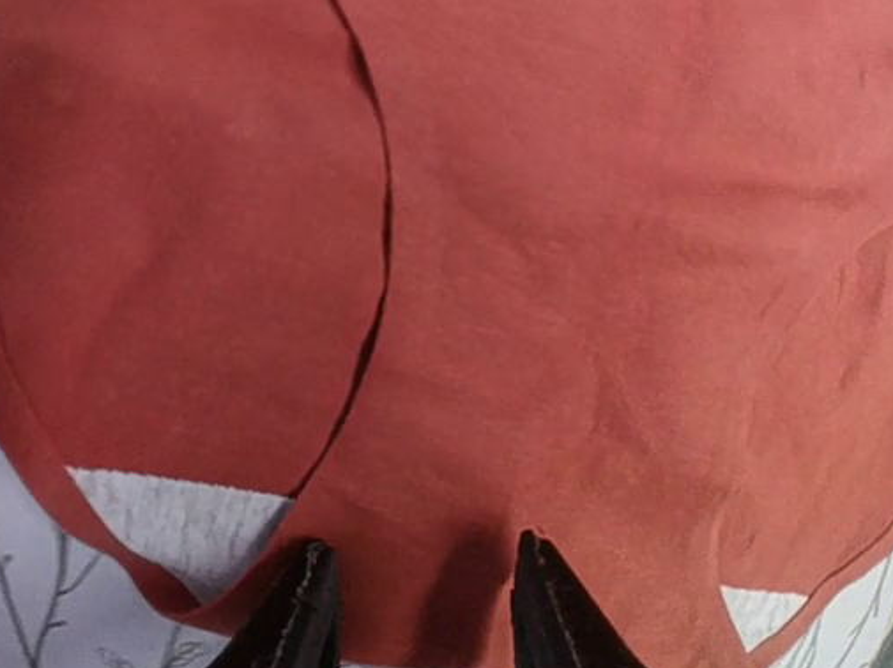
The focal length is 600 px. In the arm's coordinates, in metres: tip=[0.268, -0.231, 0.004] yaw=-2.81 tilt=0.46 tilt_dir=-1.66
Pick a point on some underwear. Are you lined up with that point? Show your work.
Underwear: pixel (451, 197)
Where the gripper would land: (423, 556)
Error right in the image ≈ 0.004 m
Error up in the image ≈ 0.062 m
Image right, in the arm's axes = (cos(yaw), sin(yaw)) = (cos(-2.81), sin(-2.81)) = (-0.946, -0.326)
Image up, in the arm's axes = (-sin(yaw), cos(yaw)) = (0.326, -0.946)
Move = error right × image right + error up × image up = 0.004 × (-0.946, -0.326) + 0.062 × (0.326, -0.946) = (0.016, -0.060) m
New position = tip + move = (0.268, -0.231) + (0.016, -0.060) = (0.284, -0.291) m
Distance to move = √(0.016² + (-0.060)²) = 0.062 m
Lined up (within 0.02 m)? 0.062 ≥ 0.02, so no
